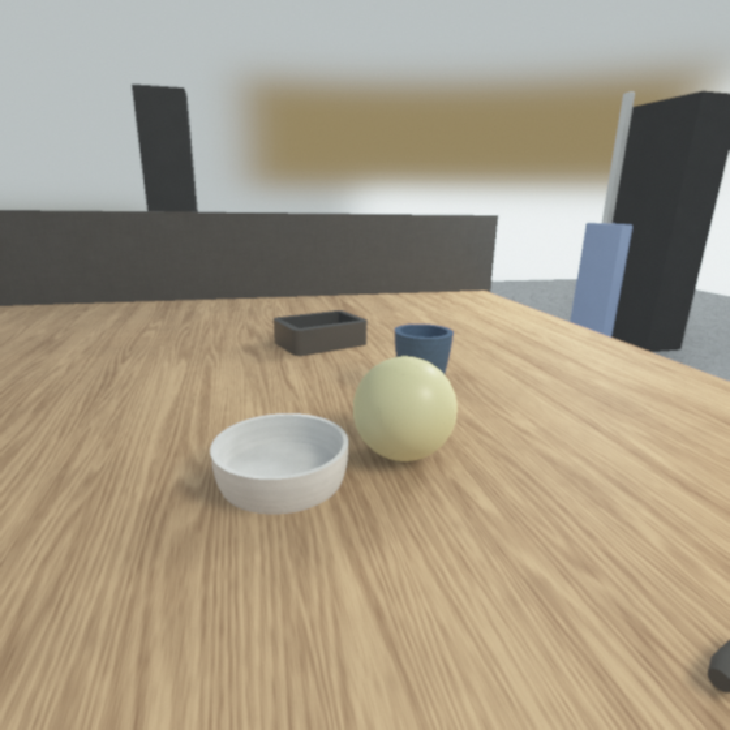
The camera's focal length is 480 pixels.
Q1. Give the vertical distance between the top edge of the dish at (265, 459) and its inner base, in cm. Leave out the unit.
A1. 2

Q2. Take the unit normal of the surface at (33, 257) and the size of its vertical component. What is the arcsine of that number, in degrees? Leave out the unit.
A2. 0

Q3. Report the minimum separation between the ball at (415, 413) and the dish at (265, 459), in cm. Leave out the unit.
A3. 1

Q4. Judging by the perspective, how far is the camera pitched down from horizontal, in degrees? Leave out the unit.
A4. 19

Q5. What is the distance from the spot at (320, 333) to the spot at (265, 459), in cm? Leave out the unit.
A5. 24

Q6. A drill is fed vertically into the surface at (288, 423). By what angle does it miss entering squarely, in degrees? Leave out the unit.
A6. 87

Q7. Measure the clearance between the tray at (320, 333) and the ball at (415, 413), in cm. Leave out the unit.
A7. 19

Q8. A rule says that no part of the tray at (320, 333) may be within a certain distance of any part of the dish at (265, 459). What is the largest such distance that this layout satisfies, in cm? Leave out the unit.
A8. 20

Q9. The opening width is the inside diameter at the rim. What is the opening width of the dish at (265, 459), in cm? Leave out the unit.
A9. 7

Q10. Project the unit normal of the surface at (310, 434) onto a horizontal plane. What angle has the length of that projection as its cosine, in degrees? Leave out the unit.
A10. 8

